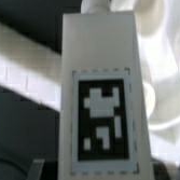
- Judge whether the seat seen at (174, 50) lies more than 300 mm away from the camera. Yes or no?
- No.
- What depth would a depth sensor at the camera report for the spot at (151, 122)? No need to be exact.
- 182 mm.
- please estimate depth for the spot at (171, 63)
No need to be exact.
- 172 mm.
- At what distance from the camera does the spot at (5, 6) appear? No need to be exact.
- 178 mm.
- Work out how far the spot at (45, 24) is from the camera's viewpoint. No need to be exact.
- 182 mm.
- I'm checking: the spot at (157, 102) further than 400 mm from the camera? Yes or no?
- No.
